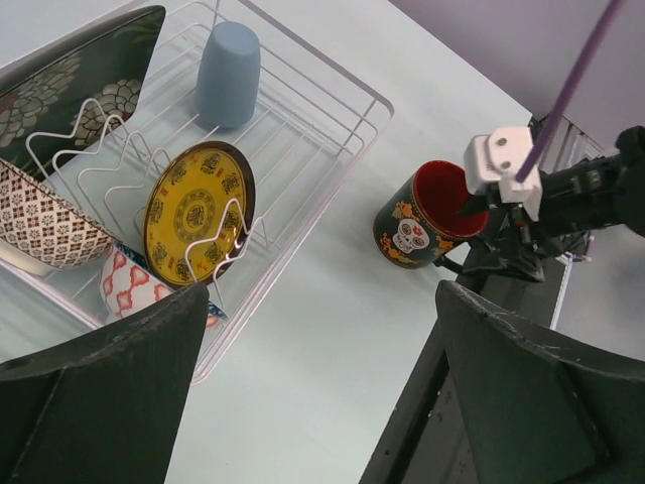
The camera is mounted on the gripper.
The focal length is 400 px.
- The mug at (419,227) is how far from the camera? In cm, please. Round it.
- 46 centimetres
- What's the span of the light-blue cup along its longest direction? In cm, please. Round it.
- 12 centimetres
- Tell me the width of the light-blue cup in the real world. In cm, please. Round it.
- 7 centimetres
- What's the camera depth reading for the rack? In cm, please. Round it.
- 60 centimetres
